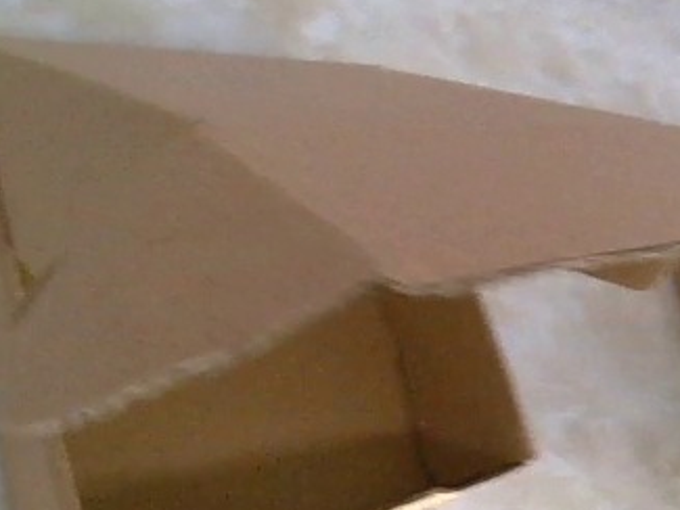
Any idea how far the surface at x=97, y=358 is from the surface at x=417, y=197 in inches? 1.7 inches
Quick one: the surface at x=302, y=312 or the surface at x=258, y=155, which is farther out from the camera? The surface at x=258, y=155
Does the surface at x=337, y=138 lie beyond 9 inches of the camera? No
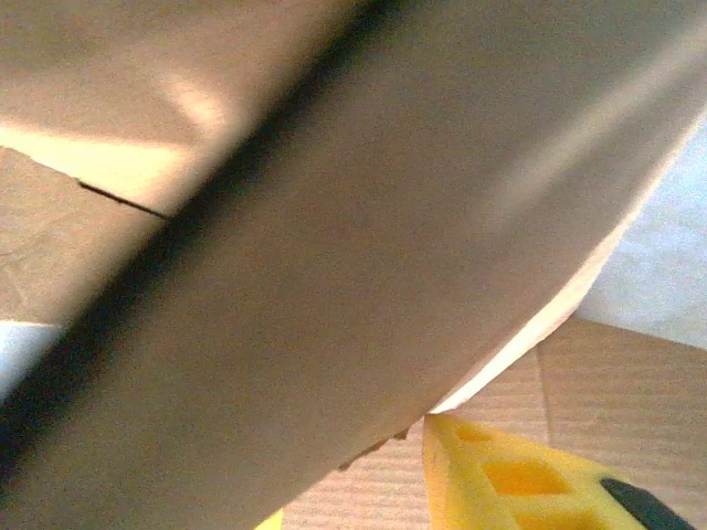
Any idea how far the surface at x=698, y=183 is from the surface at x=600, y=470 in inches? 4.3 inches
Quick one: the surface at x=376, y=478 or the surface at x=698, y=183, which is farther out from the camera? The surface at x=376, y=478
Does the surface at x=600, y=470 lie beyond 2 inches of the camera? Yes
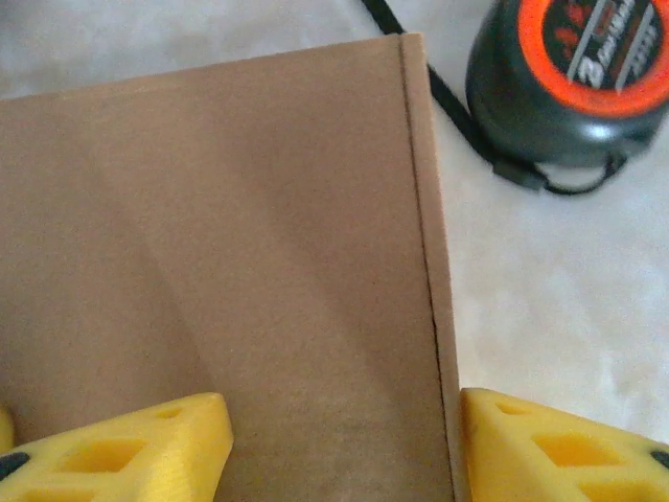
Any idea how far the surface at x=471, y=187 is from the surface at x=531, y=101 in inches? 1.4 inches
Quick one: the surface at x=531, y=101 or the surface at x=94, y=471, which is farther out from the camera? The surface at x=531, y=101
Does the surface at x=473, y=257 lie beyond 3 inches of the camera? Yes
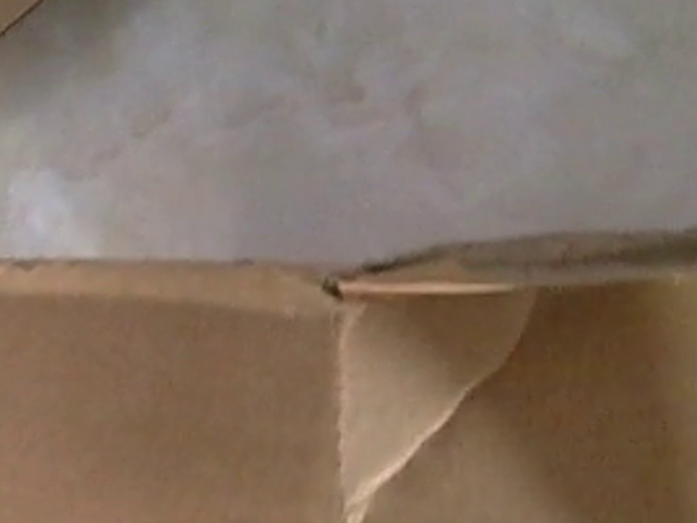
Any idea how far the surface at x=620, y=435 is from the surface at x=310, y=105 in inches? 7.2 inches
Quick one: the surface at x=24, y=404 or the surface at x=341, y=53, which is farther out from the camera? The surface at x=341, y=53
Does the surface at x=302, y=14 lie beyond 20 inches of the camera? No
